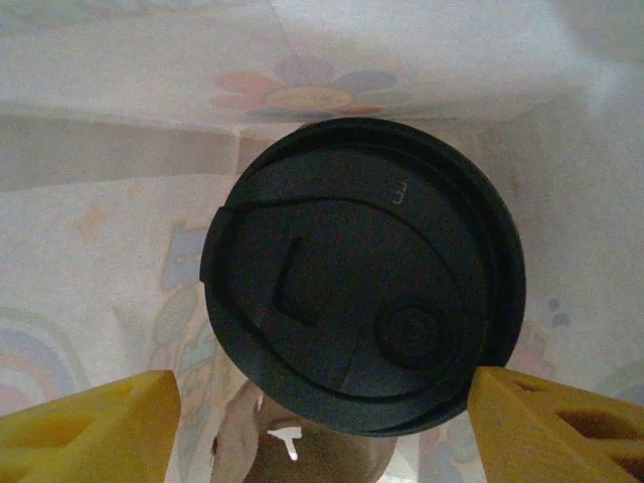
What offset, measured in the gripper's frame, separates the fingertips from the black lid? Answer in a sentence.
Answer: Along the gripper's own axes, the black lid is offset from the fingertips by 1.0 cm right, 2.2 cm up and 1.7 cm forward.
